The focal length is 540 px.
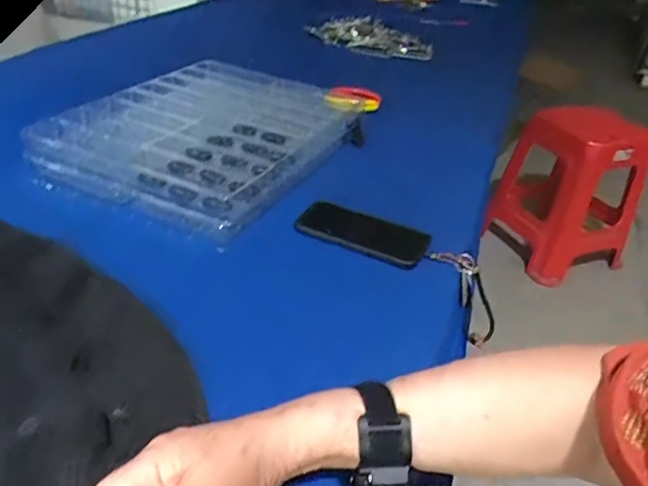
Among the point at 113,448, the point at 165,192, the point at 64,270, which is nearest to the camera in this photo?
the point at 113,448

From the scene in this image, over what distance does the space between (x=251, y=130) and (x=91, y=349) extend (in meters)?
0.46

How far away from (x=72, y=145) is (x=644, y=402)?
73.8 cm

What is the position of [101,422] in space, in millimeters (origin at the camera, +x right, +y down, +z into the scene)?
(-181, 147, 444)

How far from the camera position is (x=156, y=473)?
340 millimetres

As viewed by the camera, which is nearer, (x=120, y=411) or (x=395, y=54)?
(x=120, y=411)

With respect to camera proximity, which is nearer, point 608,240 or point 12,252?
point 12,252

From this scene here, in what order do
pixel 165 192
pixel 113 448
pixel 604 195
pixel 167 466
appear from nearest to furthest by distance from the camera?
pixel 167 466
pixel 113 448
pixel 165 192
pixel 604 195

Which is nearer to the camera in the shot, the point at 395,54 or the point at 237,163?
the point at 237,163

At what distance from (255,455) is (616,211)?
7.218 ft

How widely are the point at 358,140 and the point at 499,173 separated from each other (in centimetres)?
153.1

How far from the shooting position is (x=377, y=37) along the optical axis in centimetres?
155.2

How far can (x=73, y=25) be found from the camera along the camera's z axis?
243.6 centimetres

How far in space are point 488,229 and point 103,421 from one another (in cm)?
199.4

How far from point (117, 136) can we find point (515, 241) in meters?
1.84

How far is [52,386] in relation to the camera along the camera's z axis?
0.47m

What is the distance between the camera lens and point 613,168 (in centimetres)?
187.4

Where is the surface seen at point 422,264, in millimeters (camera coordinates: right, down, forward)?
(124, 27, 689)

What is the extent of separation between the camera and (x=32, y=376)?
1.569 feet

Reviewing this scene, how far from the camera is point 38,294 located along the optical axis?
55.6 centimetres

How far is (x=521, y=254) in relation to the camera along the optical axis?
2.28 meters

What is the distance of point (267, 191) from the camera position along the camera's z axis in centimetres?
75.9

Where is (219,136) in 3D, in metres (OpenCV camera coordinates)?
(-0.160, -0.163, 0.831)
